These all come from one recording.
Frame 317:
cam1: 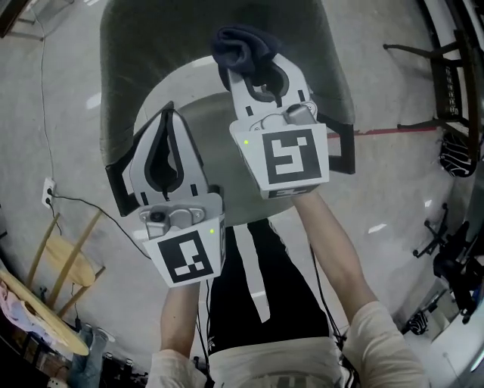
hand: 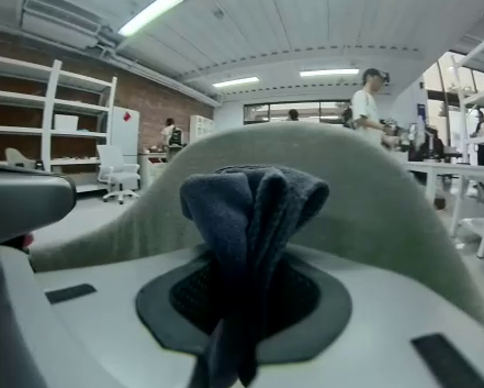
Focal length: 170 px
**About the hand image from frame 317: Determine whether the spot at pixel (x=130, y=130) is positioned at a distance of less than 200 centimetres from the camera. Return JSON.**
{"value": false}

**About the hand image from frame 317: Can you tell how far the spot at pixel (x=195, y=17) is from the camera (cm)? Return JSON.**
{"value_cm": 159}

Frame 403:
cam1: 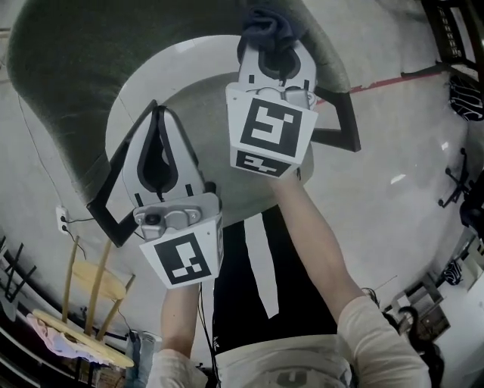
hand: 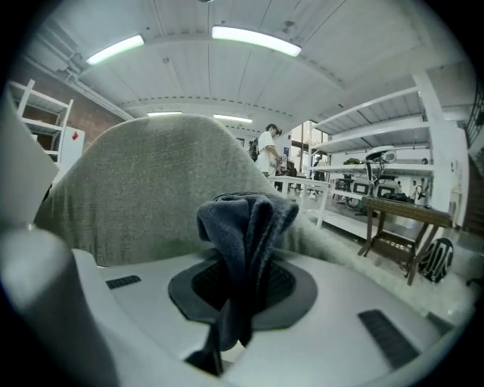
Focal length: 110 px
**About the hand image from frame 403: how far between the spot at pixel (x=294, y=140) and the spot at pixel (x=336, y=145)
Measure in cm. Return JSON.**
{"value_cm": 448}

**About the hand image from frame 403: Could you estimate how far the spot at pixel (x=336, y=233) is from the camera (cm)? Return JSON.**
{"value_cm": 137}

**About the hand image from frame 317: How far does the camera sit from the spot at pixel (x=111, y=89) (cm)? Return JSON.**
{"value_cm": 198}

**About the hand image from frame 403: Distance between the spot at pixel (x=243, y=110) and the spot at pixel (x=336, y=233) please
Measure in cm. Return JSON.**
{"value_cm": 371}

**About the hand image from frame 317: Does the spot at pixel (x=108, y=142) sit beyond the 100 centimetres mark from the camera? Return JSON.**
{"value": true}

